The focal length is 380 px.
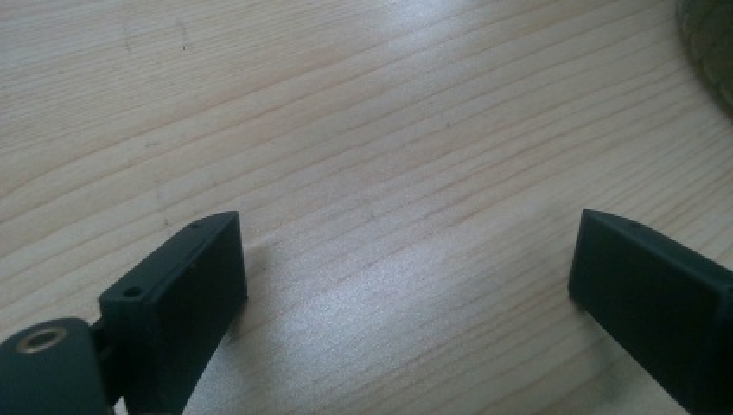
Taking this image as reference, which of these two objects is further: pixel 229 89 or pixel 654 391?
pixel 229 89

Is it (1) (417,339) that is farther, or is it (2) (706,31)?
(2) (706,31)

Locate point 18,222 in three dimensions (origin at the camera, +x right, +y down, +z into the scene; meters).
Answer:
(-0.106, 0.004, 0.113)

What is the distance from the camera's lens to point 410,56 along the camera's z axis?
0.143 meters

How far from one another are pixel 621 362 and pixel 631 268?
0.040m

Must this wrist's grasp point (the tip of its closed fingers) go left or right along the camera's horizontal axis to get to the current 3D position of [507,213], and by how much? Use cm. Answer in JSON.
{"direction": "right", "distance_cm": 3.4}

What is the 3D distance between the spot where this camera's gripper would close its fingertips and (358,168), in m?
0.025

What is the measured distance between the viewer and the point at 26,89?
13.5cm

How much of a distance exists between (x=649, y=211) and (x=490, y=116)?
2.27 inches

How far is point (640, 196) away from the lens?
0.118 meters

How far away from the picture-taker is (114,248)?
0.110m

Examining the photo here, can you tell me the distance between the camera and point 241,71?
0.139 m

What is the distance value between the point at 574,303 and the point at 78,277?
0.141m

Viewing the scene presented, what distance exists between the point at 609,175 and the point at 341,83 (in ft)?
0.315

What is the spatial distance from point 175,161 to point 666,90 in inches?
6.86

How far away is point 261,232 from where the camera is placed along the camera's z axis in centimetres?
11.3

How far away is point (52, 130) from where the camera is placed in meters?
0.127

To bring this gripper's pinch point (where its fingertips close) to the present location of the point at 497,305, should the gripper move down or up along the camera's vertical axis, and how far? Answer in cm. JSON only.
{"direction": "down", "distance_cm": 2.0}

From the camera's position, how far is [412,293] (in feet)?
0.346

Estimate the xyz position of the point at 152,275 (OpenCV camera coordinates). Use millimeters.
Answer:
(-35, 11, 62)

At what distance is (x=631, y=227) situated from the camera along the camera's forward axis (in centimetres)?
7.7

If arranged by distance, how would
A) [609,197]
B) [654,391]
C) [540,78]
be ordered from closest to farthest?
1. [654,391]
2. [609,197]
3. [540,78]

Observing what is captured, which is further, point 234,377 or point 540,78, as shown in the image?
point 540,78

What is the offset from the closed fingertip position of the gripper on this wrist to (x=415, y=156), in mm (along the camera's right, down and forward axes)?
(6, -24, 10)

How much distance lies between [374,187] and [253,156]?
4.1 cm

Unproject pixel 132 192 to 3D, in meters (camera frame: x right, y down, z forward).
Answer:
(-0.074, -0.005, 0.118)

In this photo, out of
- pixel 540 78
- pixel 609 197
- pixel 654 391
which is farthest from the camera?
pixel 540 78
